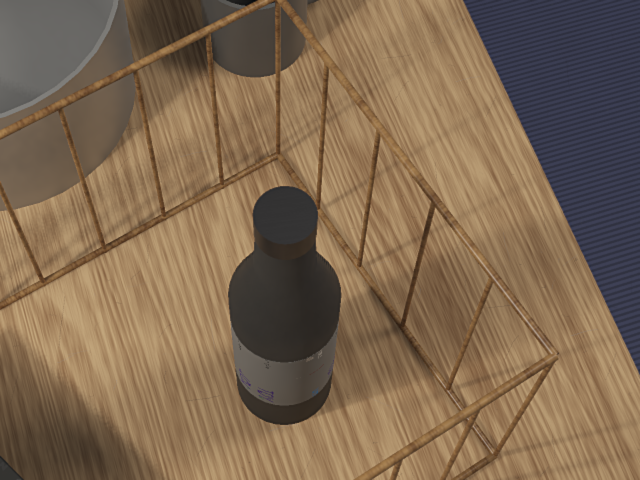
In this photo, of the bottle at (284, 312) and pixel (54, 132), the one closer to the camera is the bottle at (284, 312).
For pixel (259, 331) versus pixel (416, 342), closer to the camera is pixel (259, 331).
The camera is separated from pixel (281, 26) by 80.1 centimeters.
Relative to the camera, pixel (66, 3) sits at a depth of 86.5 centimeters.
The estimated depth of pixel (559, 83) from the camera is 191.9 centimeters.
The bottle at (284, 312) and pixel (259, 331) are 2.2 centimeters apart.
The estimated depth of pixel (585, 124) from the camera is 188.7 centimeters.
